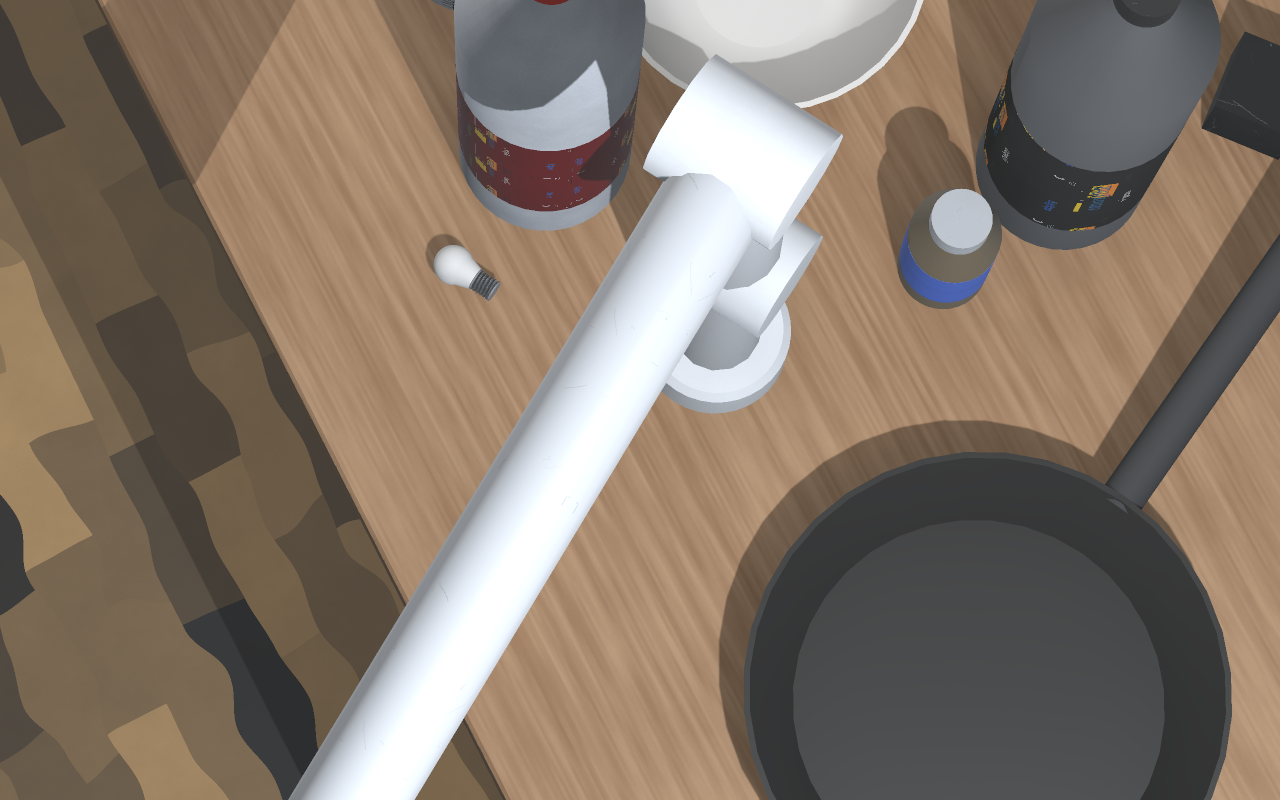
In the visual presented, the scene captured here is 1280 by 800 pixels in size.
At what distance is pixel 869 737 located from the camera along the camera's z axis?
6.947 ft

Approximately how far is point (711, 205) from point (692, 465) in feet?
1.422

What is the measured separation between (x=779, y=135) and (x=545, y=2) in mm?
199

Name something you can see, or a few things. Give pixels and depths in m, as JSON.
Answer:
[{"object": "bottle", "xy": [949, 248], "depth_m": 2.080}]

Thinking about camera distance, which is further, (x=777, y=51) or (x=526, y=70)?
(x=777, y=51)

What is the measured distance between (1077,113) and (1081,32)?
4.4 cm

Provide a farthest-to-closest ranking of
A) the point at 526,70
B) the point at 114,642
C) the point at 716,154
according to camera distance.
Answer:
the point at 114,642
the point at 526,70
the point at 716,154

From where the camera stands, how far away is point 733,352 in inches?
82.10

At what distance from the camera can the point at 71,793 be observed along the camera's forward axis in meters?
2.830

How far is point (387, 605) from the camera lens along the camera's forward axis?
286.2cm

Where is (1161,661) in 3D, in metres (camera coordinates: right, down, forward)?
(0.260, 0.131, 2.128)

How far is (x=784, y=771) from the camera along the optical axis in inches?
82.31

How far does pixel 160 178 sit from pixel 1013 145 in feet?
3.260

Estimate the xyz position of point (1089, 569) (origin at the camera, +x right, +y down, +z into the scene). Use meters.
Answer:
(0.226, 0.085, 2.138)

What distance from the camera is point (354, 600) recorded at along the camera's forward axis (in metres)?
2.862

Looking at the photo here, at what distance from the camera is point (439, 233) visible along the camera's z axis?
2.168 meters

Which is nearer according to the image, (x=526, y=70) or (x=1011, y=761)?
(x=526, y=70)

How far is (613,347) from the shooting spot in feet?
5.650
